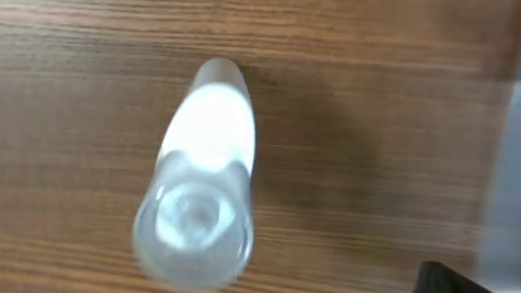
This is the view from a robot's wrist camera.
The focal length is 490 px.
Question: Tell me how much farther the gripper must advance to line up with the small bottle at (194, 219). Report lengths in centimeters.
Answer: 2.5 cm

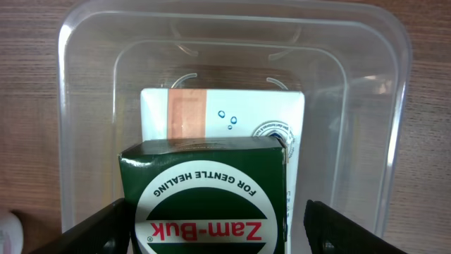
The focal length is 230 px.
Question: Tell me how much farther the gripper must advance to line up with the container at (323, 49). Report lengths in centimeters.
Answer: 11.4 cm

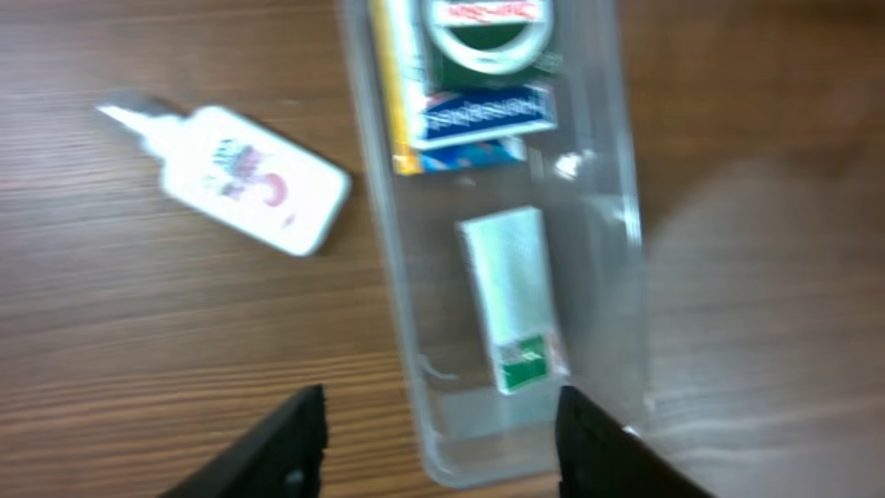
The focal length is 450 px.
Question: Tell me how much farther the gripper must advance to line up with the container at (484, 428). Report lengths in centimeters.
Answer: 17.3 cm

